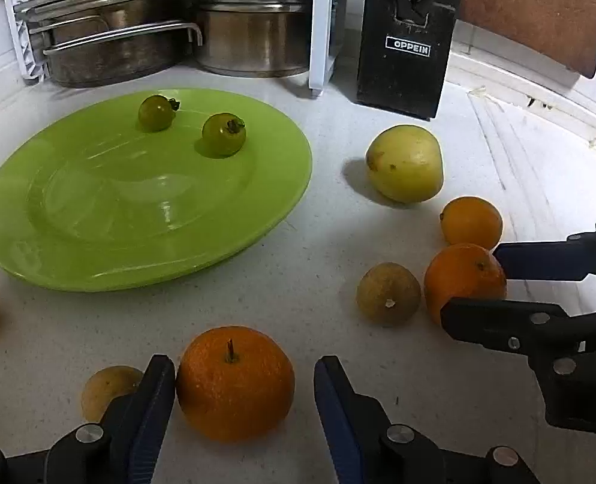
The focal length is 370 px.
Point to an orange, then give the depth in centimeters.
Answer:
[235,382], 10.1 centimeters

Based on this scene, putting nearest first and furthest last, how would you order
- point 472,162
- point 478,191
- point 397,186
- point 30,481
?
point 30,481
point 397,186
point 478,191
point 472,162

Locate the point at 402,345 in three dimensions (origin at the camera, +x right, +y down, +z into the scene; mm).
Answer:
(48, 46, 158)

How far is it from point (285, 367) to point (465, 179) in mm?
226

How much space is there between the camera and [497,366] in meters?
0.154

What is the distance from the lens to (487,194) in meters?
0.259

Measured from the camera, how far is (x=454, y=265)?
15.3 cm

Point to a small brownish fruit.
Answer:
[108, 391]

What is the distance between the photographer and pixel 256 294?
0.170 m

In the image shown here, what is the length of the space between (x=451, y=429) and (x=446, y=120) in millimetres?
314

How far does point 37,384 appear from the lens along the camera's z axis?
121 millimetres

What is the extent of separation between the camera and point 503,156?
0.313 metres

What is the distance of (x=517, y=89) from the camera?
43.2 centimetres

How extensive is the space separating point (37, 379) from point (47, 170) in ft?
0.532

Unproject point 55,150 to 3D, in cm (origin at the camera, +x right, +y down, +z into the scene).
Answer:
(-18.2, -7.5, 23.3)

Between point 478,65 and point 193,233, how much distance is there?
470 millimetres

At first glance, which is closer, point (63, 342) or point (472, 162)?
point (63, 342)

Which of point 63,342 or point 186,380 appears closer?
point 186,380

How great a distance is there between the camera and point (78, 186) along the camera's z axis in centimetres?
21.3
